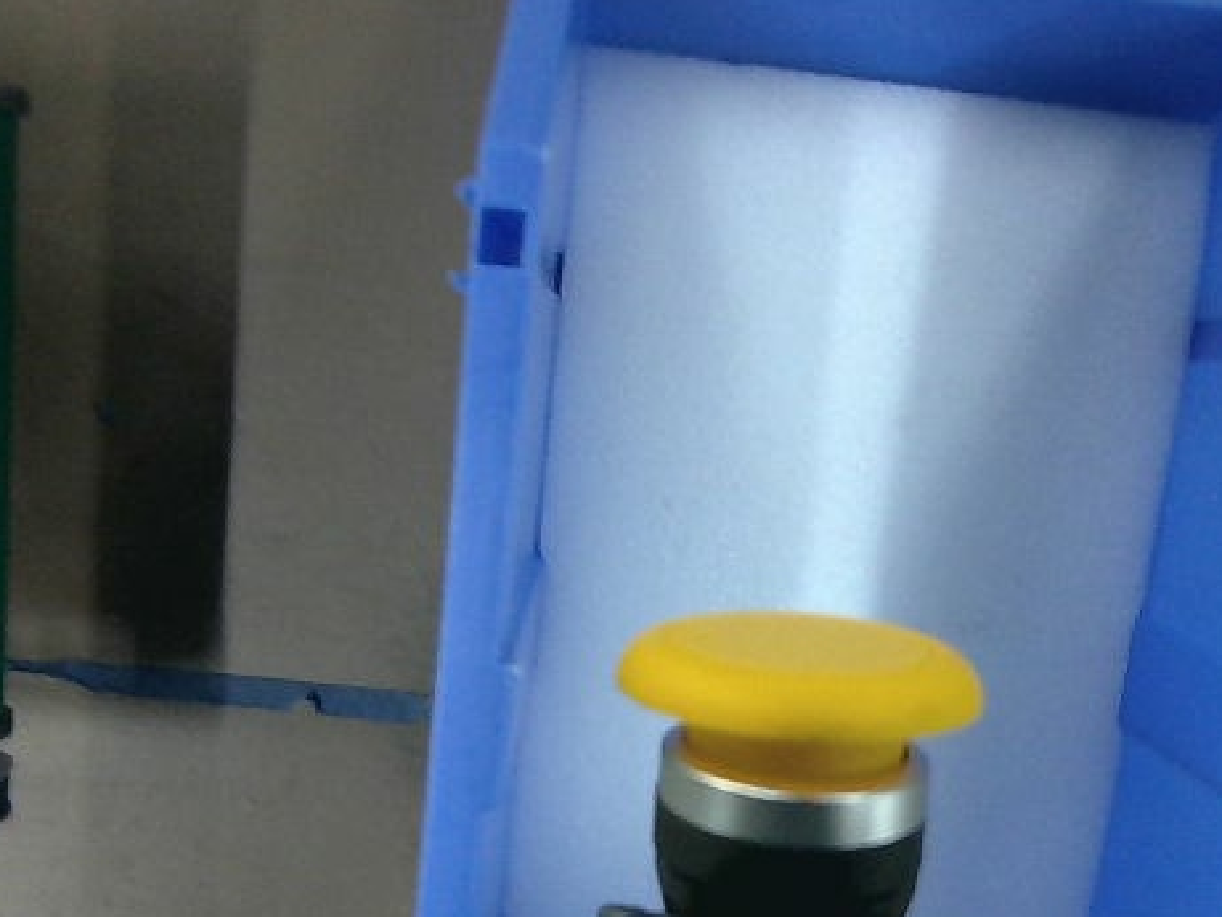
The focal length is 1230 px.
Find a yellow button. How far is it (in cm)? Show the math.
Position in the image: (804, 701)
Opposite edges: (640, 701), (982, 701)
Span in pixels = 982 - 640 = 342 px
Actual span ≈ 4.0 cm
Distance from the camera = focal length · actual span / span in pixels = 1230 · 4.0 / 342 = 14.4 cm
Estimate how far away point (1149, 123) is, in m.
0.332
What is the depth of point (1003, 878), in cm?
36.7
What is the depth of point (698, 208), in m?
0.329
